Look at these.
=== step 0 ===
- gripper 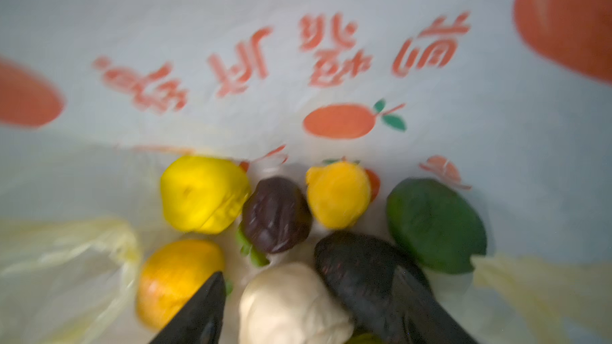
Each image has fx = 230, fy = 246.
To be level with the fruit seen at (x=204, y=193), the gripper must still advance eight centimetres.
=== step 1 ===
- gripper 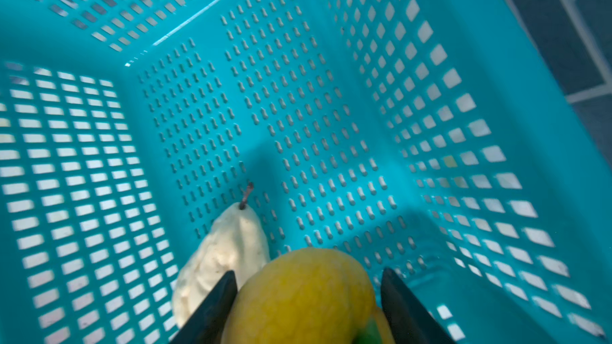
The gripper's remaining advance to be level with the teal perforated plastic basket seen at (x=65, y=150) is nine centimetres.
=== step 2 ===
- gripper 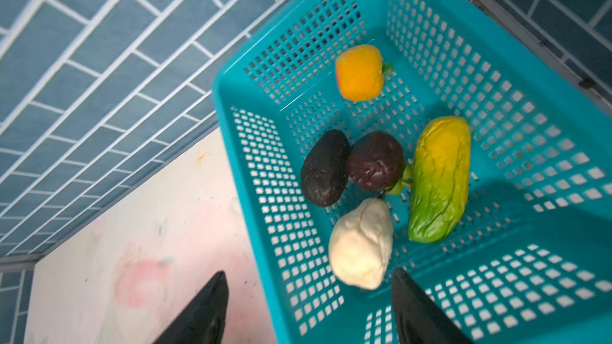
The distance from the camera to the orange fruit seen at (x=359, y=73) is twenty-seven centimetres.
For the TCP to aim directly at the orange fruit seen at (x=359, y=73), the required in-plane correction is seven centimetres to the right and four centimetres up.
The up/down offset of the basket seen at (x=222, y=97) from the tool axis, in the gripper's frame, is one centimetre up.
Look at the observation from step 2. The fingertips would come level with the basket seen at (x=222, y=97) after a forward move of twenty-four centimetres.
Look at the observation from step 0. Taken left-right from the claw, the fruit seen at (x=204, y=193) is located eight centimetres to the left.
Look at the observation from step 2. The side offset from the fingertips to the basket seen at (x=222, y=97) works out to eleven centimetres to the left.
